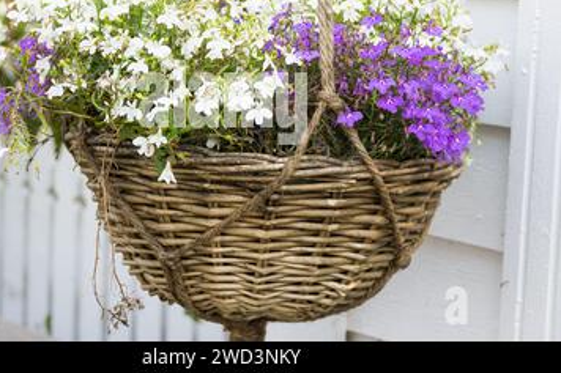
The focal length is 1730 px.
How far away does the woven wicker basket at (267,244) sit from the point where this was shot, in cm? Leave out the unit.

152.4

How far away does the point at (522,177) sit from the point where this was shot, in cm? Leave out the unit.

170.5

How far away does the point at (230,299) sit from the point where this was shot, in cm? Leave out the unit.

155.6

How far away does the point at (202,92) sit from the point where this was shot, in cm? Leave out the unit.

148.1

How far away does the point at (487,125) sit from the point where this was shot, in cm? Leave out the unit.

175.6

